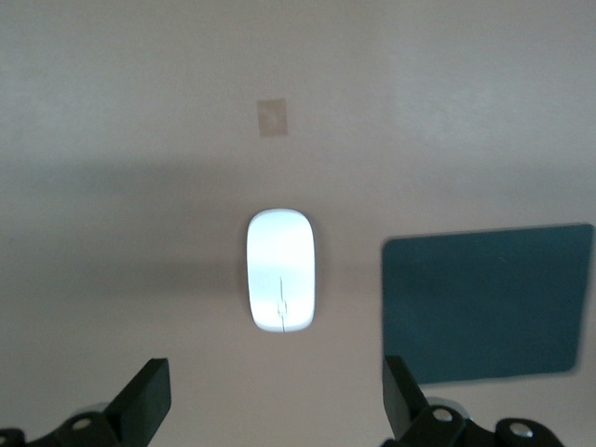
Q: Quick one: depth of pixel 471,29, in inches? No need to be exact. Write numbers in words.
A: Twelve inches.
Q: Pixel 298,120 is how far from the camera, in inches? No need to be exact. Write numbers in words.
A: Twelve inches.
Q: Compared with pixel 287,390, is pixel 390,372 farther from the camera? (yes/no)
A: No.
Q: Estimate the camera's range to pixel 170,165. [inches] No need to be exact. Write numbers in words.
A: Twelve inches.
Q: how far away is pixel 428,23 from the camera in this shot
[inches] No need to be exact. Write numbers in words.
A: Eleven inches.
